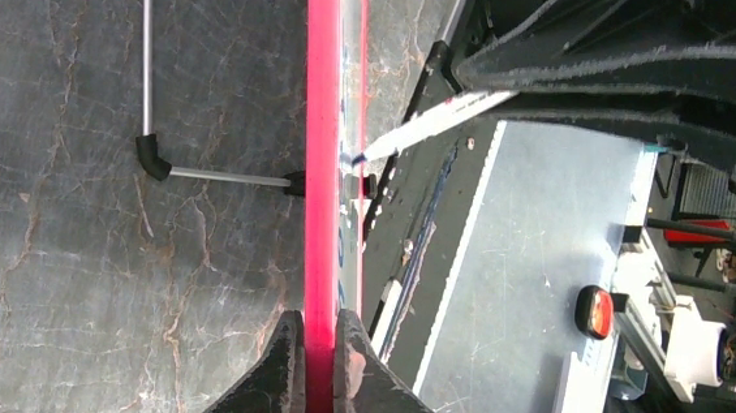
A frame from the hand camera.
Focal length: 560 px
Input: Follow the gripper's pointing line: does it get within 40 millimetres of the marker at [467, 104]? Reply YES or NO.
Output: NO
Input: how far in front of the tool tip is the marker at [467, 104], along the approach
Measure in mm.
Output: 109 millimetres
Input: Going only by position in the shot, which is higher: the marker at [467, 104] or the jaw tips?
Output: the marker at [467, 104]
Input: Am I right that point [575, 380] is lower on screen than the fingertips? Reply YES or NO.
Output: YES
